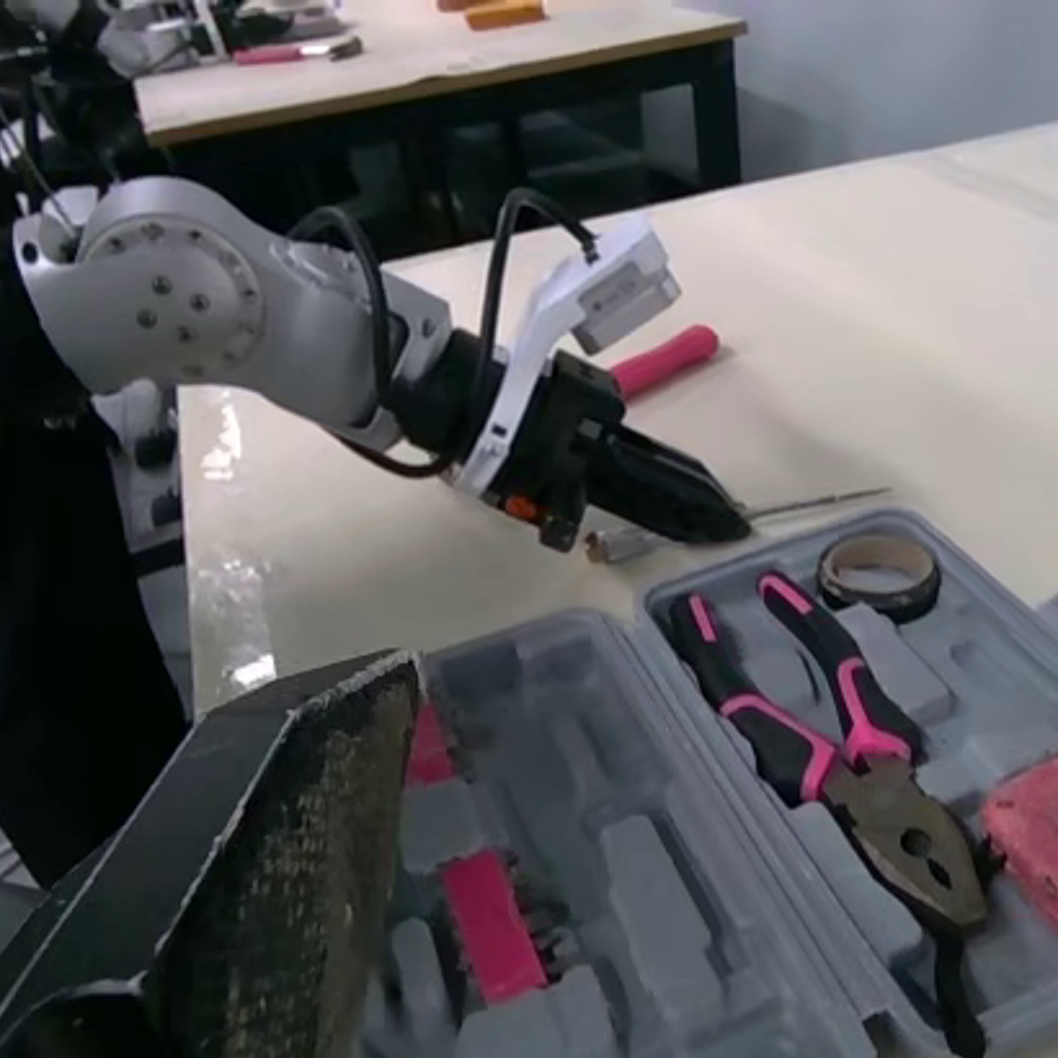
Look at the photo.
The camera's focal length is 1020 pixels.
[request] If the photo were rotated 180 degrees, which side of the screwdriver at [623, 543] would the tape roll at [858, 566] be on, left or right?
[reply] left
[request] To push the screwdriver at [623, 543] away from the tape roll at [858, 566], should I put my hand on the left or right side of the screwdriver at [623, 543], as seen from the camera?
[reply] right
